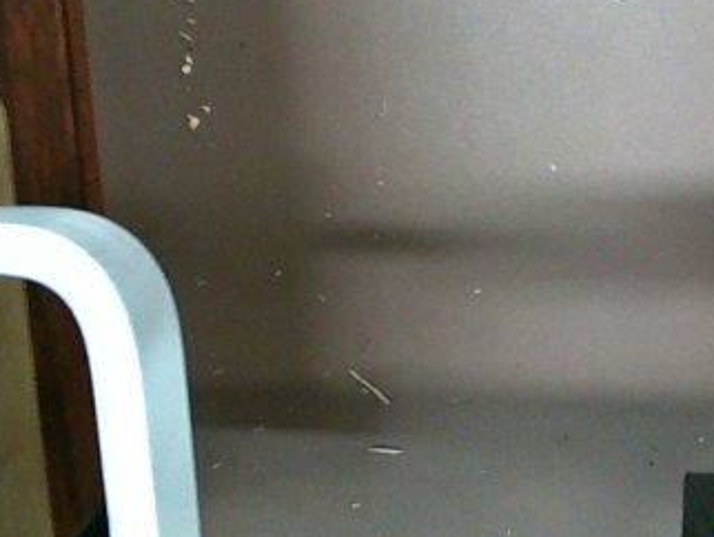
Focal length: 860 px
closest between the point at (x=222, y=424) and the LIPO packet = Not found.
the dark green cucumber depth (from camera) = Not in the image.
